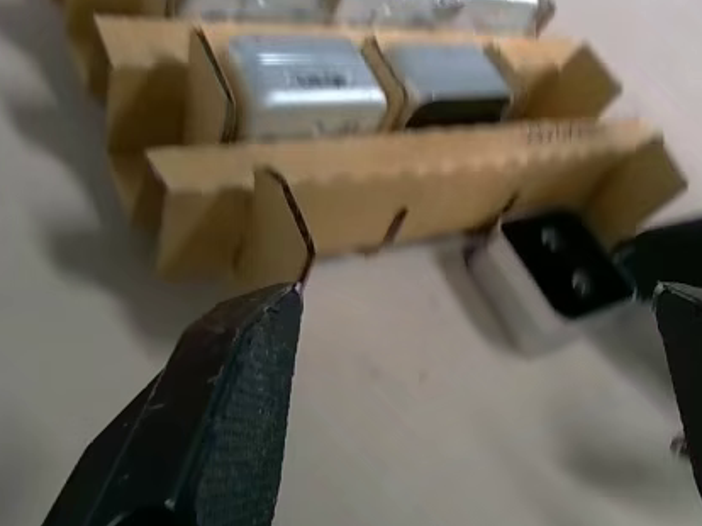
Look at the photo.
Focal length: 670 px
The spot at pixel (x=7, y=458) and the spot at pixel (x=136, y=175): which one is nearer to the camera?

The spot at pixel (x=7, y=458).

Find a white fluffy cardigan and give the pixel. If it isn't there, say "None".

None

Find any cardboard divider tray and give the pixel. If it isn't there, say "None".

(x=385, y=177)

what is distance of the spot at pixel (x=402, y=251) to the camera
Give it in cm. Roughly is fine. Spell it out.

Twenty-one centimetres.

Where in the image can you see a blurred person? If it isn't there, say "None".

None

